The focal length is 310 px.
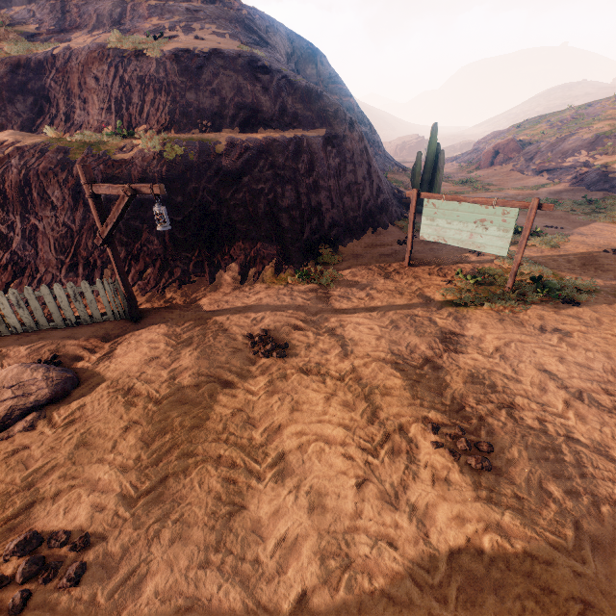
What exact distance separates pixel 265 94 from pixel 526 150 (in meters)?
31.2

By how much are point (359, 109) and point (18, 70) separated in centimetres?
2736

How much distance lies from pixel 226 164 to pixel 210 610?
32.1 feet

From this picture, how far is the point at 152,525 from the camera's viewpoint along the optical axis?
10.4 feet

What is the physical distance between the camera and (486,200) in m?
7.43

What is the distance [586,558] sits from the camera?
2828mm

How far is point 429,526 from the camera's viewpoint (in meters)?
3.09

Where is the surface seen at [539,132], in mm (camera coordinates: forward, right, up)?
(34500, 25929, 19676)

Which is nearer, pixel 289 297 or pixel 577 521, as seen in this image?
pixel 577 521

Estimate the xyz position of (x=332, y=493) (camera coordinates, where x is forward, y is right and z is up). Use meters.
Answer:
(3.42, 0.27, -2.05)

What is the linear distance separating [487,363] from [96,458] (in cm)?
606

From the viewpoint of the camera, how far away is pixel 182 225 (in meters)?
8.56

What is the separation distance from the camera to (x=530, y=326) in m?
6.37

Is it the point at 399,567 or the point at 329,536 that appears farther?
the point at 329,536

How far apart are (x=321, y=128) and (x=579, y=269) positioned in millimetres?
10590

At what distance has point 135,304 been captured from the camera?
6.53 metres

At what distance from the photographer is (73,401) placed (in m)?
4.70

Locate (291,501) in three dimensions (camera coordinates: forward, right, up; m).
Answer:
(3.32, -0.18, -2.09)

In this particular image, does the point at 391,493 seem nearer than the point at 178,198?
Yes

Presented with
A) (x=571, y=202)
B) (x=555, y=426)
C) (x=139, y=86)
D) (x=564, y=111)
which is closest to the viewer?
(x=555, y=426)

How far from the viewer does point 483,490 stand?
3.38m

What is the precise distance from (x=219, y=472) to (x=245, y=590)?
1.20m

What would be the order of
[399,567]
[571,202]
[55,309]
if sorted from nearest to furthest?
1. [399,567]
2. [55,309]
3. [571,202]
